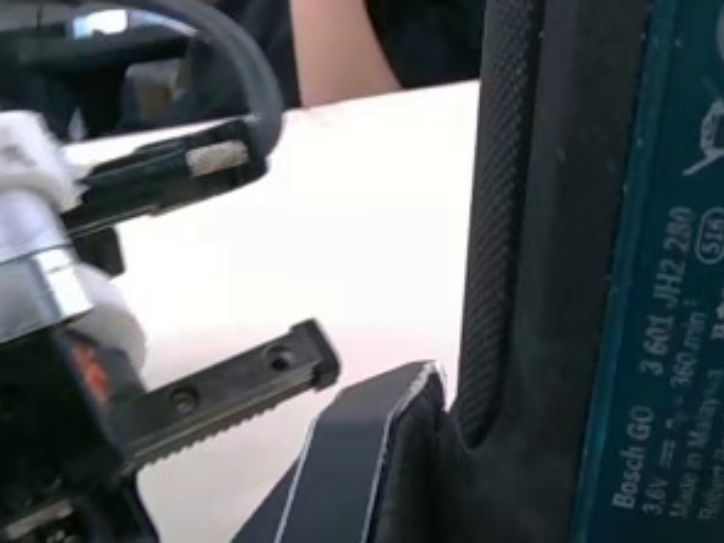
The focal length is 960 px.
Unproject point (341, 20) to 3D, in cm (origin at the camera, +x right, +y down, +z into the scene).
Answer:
(-1.7, -23.5, 93.3)

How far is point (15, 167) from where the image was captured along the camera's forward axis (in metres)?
0.123

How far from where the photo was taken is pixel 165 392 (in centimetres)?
18.7

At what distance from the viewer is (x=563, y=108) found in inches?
2.40

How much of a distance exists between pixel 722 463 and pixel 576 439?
0.035 ft

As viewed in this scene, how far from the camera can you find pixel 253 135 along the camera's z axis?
14.1 cm

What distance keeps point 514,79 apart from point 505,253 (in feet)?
0.038

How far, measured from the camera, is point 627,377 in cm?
6.3

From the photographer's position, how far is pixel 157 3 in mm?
217

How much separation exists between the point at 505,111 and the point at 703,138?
1.4 cm

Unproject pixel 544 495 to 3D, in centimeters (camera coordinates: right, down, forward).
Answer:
(1.3, 1.6, 6.9)

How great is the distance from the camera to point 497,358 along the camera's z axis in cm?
6.9

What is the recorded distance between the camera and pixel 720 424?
0.206 ft

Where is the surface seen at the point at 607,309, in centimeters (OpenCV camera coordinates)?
(1.6, 0.2, 6.2)

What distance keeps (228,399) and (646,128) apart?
0.137 metres

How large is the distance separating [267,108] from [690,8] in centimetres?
10.1

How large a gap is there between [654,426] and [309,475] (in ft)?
0.083

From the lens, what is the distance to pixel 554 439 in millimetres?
67
